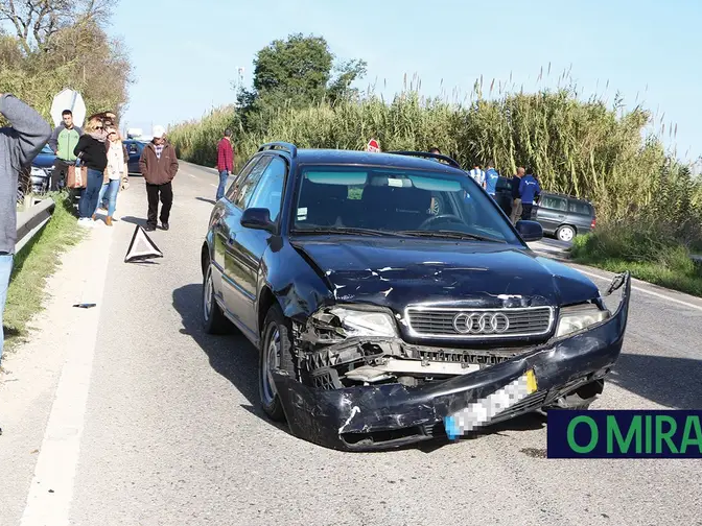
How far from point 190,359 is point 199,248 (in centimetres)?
805

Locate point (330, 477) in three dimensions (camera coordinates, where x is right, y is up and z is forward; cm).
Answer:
(-10, -103, 480)

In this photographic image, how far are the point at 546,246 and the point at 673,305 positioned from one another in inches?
371

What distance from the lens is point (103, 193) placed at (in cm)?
1919

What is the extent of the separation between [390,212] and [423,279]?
1446mm

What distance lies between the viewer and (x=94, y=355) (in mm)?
7496

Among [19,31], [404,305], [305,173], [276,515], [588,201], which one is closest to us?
[276,515]

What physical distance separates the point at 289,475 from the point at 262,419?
106 centimetres

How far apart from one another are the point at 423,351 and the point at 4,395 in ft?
9.23

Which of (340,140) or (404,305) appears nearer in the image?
(404,305)

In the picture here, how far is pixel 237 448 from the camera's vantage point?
5.24 m

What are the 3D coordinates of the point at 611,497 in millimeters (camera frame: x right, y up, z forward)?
(1203, -1082, 4628)

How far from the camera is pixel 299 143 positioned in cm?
4278

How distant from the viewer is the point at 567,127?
26950mm

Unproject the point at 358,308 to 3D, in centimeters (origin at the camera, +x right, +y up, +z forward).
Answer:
(4, -23, 507)

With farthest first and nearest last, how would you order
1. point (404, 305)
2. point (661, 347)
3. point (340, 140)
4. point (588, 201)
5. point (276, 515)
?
point (340, 140) → point (588, 201) → point (661, 347) → point (404, 305) → point (276, 515)

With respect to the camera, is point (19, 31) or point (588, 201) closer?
point (588, 201)

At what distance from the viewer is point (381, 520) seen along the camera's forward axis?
4.24m

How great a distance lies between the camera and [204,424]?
224 inches

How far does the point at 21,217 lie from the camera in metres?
11.6

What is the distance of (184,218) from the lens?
2096 cm

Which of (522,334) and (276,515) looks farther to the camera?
(522,334)

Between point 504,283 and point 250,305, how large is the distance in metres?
1.94
